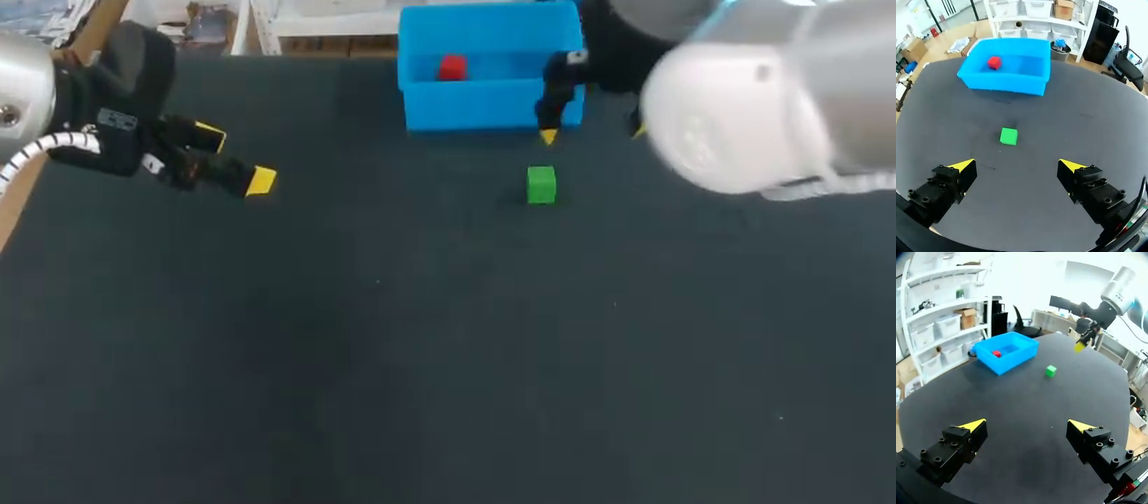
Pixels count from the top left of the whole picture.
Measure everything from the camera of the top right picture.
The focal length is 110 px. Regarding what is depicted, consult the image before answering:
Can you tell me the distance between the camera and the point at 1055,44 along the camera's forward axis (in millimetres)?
990

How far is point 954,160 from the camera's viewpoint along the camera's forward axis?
238 millimetres

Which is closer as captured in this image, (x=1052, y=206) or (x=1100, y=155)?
(x=1052, y=206)

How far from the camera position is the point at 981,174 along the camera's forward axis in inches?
8.94

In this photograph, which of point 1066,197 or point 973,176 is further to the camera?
point 1066,197

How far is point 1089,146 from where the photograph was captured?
22.9 cm

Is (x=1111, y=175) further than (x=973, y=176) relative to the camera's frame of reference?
Yes

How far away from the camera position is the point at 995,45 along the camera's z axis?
290mm

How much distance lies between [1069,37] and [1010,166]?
142.3 centimetres

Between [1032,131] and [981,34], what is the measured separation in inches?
82.05

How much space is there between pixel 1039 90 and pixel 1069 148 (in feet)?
0.488

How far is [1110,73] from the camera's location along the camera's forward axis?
1.067 m

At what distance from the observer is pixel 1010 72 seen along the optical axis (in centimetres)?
30.1

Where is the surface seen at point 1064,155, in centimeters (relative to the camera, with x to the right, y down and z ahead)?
(9.3, 6.6, 22.9)

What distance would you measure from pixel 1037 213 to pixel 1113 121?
11.99 inches

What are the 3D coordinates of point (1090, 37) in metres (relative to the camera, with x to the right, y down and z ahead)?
(0.884, -1.113, 0.899)

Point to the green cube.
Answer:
[1008, 137]

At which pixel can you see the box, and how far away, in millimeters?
[1004,82], 247 millimeters

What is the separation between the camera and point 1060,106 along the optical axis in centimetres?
26.2
